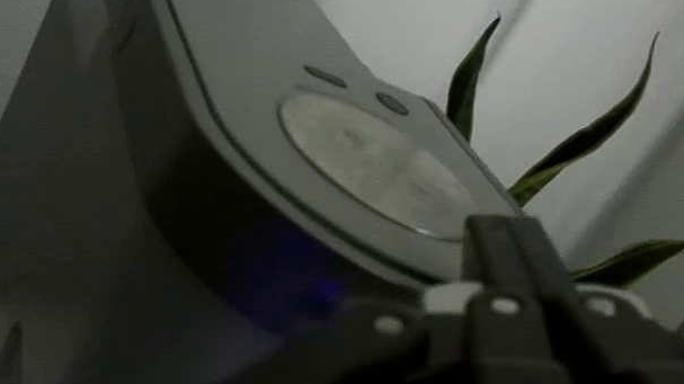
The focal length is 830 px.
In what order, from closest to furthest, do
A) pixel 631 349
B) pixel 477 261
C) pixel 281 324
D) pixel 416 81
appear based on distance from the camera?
pixel 631 349 → pixel 477 261 → pixel 281 324 → pixel 416 81

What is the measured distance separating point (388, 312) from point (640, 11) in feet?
2.909

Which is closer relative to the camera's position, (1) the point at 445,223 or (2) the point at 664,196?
(1) the point at 445,223

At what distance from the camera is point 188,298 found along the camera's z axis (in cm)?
19.5

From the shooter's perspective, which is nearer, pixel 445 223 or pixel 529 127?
pixel 445 223

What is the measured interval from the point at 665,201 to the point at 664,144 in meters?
0.075

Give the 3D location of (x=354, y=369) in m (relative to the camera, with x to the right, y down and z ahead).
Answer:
(0.002, 0.023, 0.109)

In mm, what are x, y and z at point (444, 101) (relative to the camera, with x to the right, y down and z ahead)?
(110, -97, 884)

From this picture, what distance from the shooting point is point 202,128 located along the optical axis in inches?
7.62

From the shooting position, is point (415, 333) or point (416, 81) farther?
point (416, 81)

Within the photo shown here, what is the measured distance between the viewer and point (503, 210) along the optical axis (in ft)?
0.831

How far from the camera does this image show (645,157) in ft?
3.459

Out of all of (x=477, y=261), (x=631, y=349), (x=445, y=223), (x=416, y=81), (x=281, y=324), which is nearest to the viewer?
(x=631, y=349)

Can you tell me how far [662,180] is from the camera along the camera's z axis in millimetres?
1038

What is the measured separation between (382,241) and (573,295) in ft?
0.208

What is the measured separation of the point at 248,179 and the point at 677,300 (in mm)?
918

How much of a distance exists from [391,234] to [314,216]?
2.2 centimetres

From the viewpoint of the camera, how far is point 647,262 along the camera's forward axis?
559 mm

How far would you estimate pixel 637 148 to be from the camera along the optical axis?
41.13 inches

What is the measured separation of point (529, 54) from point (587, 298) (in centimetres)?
79.3

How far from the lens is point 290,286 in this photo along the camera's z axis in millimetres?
183

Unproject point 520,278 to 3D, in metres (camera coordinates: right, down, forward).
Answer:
(0.030, 0.015, 0.139)

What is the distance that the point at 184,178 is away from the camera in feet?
0.635
